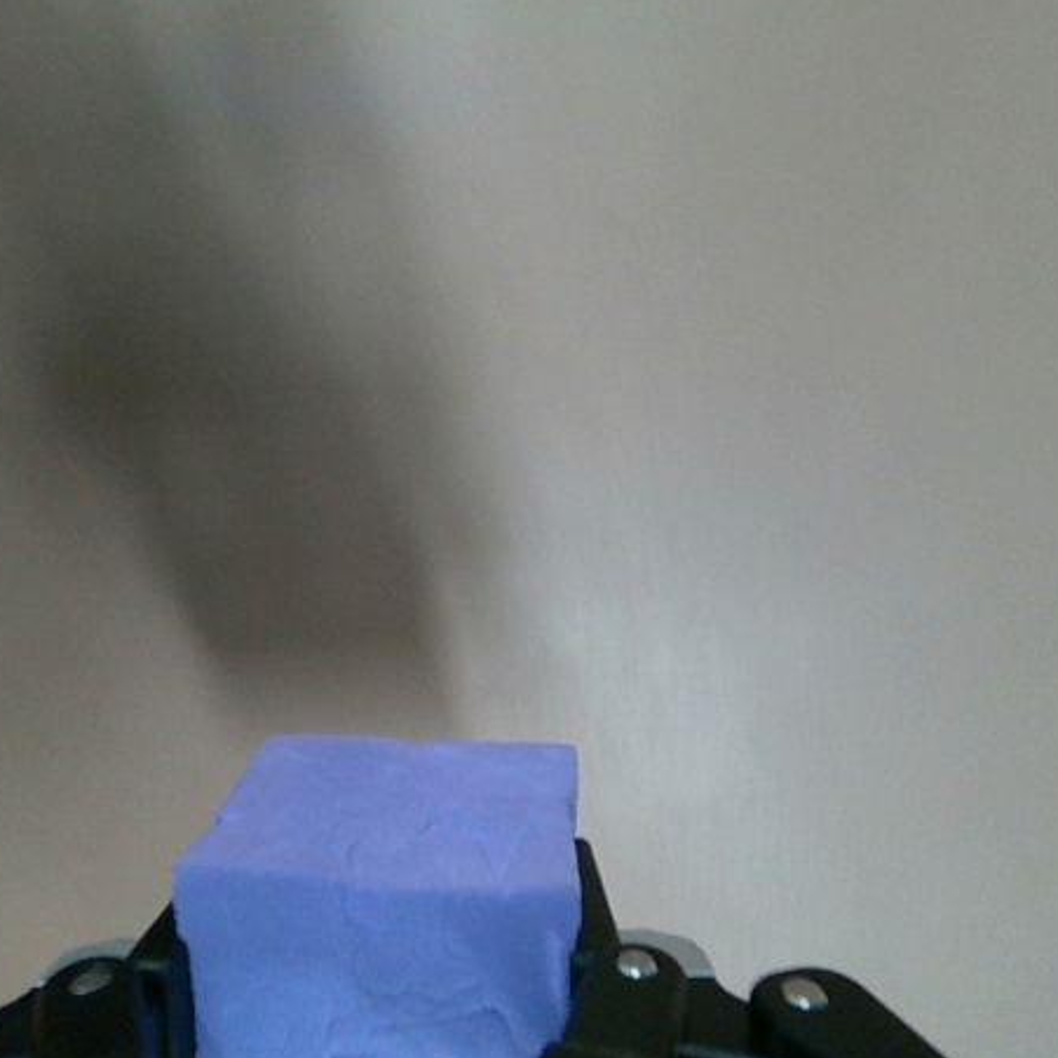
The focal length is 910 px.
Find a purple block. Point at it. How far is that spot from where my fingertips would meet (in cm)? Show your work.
Where the fingertips would meet: pixel (399, 878), depth ~ 16.4 cm
Purple block: pixel (376, 894), depth ~ 12.4 cm
Forward = object depth - fingertip depth = 12.4 - 16.4 = -4.0 cm
Right of the fingertips ~ 0.0 cm
Down from the fingertips ~ -1.2 cm
Distance = sqrt(forward**2 + right**2 + down**2) = sqrt((-4.0)**2 + 0.0**2 + (-1.2)**2) = 4.2 cm
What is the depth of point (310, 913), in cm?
12.4
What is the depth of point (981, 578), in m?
0.276
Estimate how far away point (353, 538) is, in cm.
27.9
